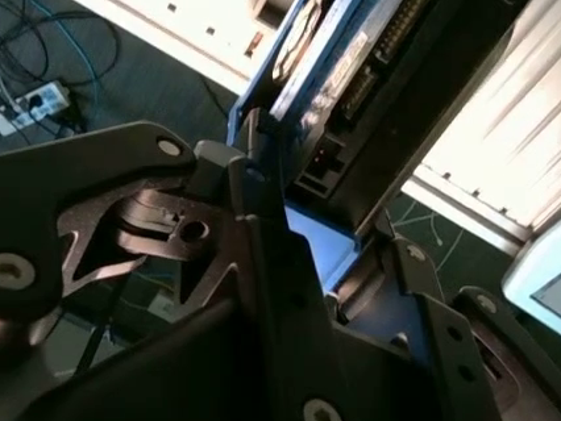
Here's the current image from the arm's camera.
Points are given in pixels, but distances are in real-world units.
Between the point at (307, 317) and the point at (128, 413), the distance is 3.1 cm.
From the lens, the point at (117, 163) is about 9.5 cm away.
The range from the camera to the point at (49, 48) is 134.2 cm.
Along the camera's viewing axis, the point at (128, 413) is 6.1 cm out.
